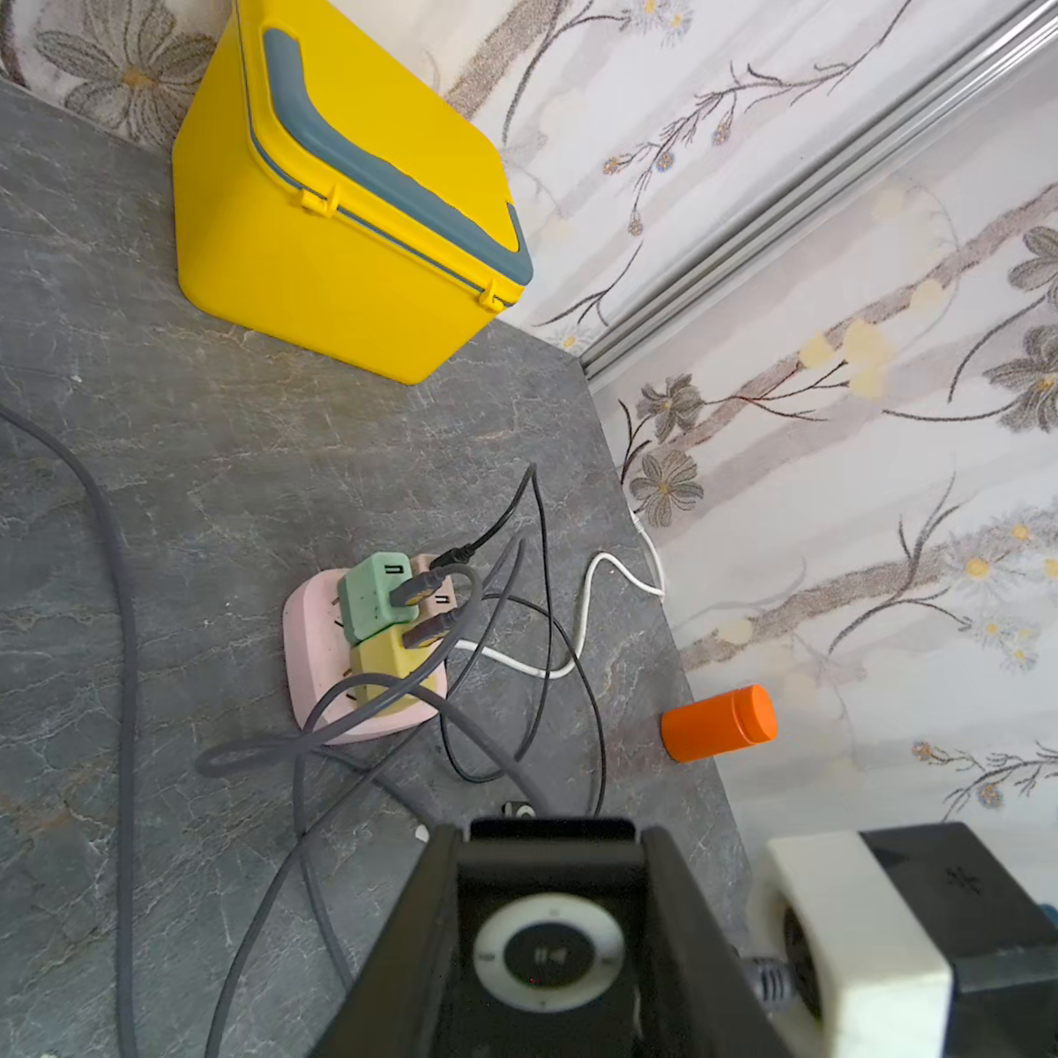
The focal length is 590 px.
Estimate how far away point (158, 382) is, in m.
0.37
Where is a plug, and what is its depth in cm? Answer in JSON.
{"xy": [370, 611], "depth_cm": 34.4}
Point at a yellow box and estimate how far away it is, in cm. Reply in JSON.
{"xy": [347, 226], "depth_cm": 37.3}
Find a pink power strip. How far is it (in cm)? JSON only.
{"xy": [317, 648], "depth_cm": 34.8}
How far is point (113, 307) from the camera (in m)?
0.36
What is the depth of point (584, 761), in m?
0.53
